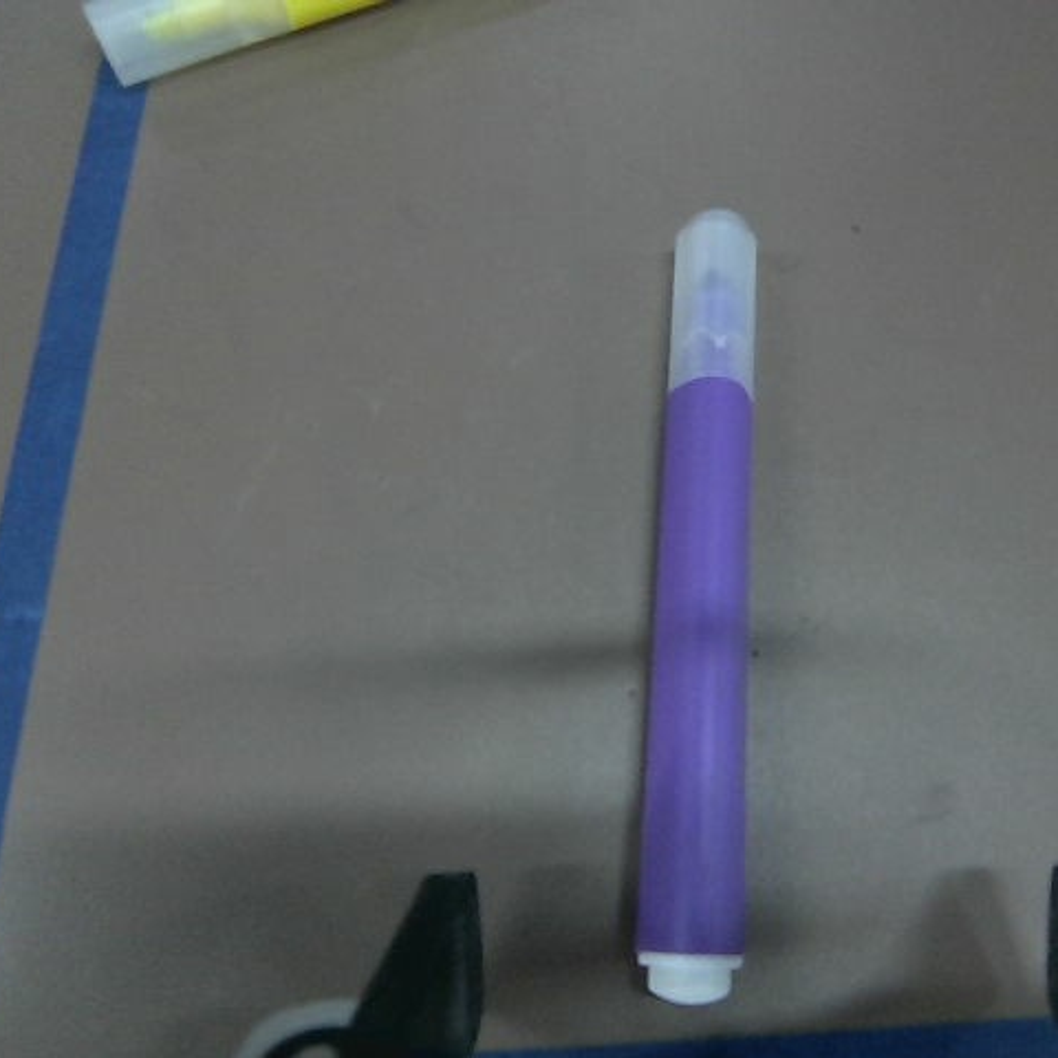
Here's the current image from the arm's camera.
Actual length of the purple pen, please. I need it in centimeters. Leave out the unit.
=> 14.2
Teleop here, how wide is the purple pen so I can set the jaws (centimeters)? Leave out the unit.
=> 1.6
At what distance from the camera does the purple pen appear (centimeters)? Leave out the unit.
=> 16.3
